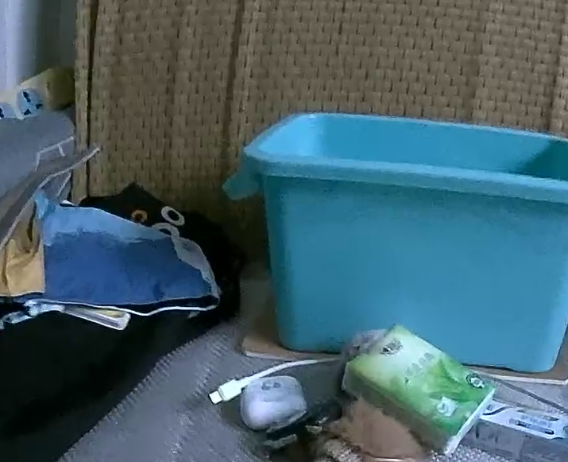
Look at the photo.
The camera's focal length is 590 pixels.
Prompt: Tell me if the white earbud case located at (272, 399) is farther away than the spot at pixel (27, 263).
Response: No.

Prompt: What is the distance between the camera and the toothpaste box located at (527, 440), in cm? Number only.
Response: 31.4

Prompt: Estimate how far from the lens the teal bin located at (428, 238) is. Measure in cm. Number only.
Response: 38.5

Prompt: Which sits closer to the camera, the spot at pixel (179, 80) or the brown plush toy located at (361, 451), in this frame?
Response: brown plush toy located at (361, 451)

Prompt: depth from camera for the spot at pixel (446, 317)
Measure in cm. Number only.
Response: 40.7

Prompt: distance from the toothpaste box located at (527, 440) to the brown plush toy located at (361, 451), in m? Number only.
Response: 0.107

